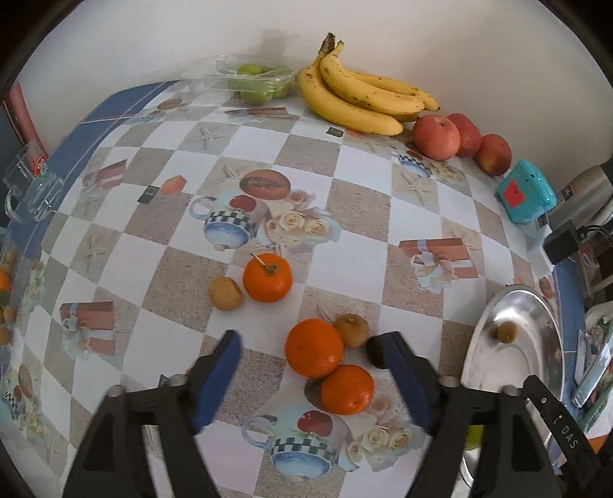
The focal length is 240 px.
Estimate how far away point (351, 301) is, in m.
0.191
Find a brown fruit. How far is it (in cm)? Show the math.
Location: (352, 327)
Edge pixels: (344, 314), (362, 344)
Span in the image = sqrt((362 - 344)^2 + (344 - 314)^2) = 35 px
Physical span ≈ 2.5 cm
Depth = focal length * physical span / span in the image = 240 * 2.5 / 35 = 17.1 cm
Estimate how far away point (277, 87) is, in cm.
26.2
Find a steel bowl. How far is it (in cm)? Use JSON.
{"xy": [494, 365], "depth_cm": 18.0}
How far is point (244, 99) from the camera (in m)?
0.288
